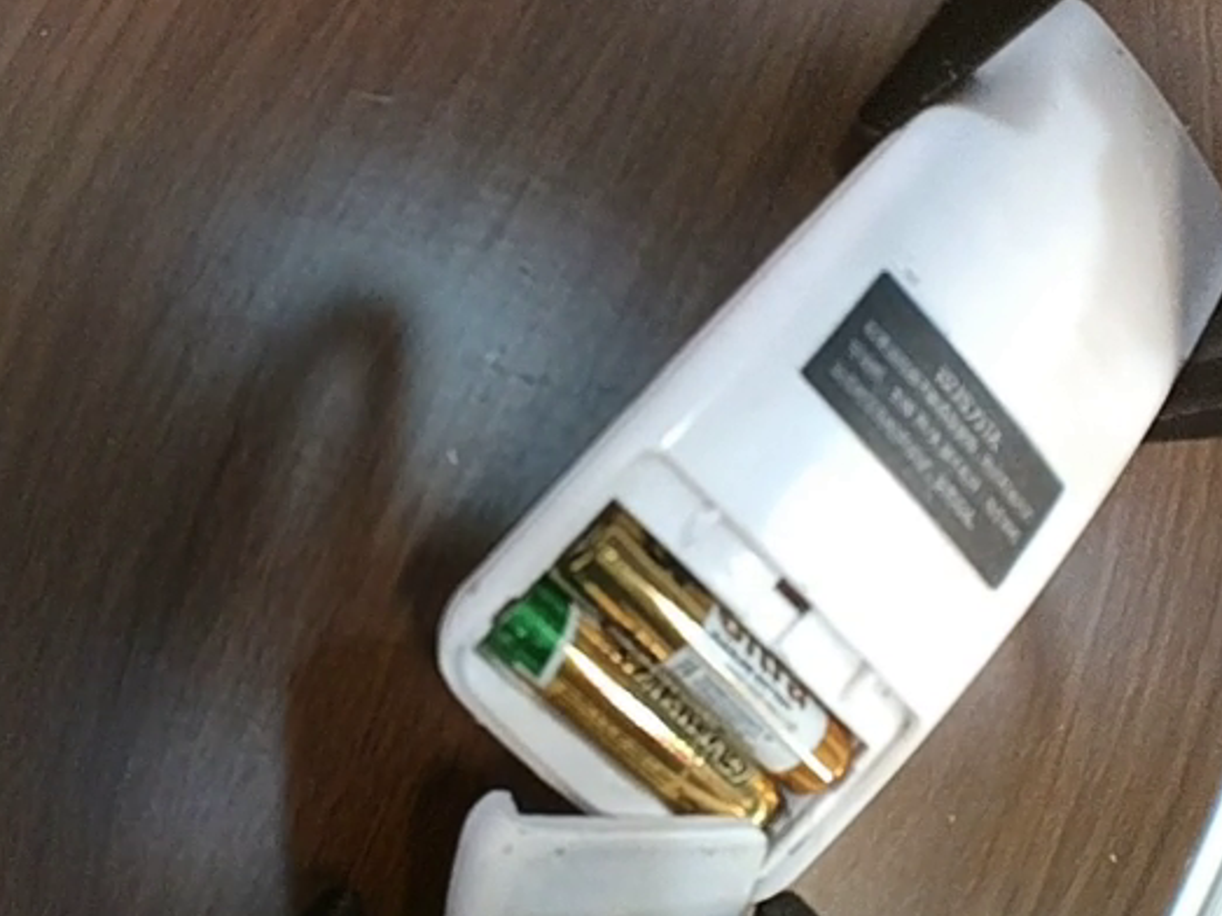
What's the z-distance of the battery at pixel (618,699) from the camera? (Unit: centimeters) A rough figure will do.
8 cm.
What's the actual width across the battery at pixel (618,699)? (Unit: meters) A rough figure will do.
Looks like 0.01 m.
